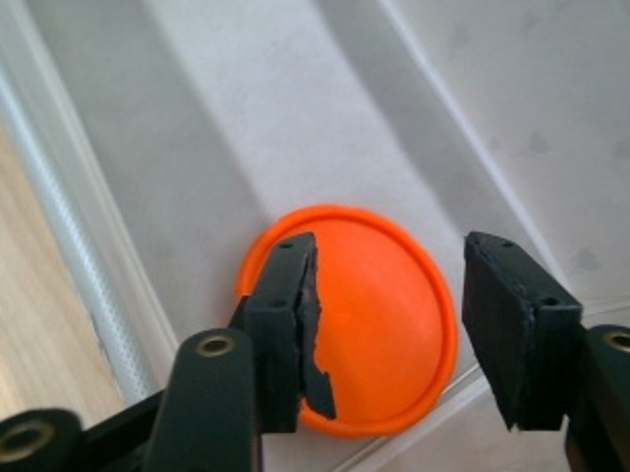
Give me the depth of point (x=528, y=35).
About 0.275 m
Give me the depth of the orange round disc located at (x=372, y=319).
About 0.282 m
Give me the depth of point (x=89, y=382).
About 0.269 m
